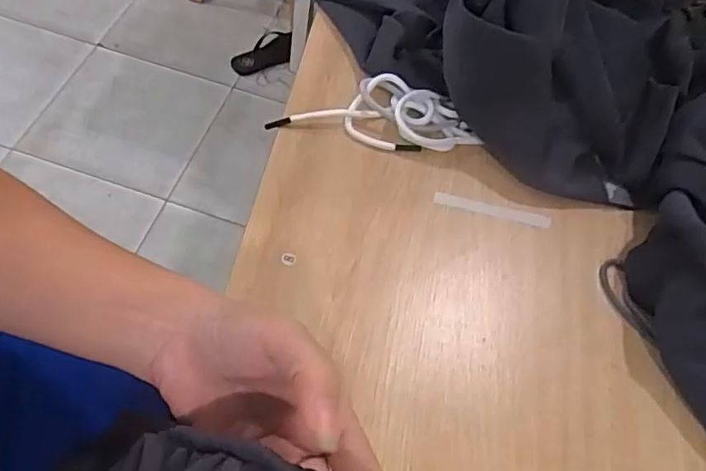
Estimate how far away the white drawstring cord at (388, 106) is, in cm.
50.9
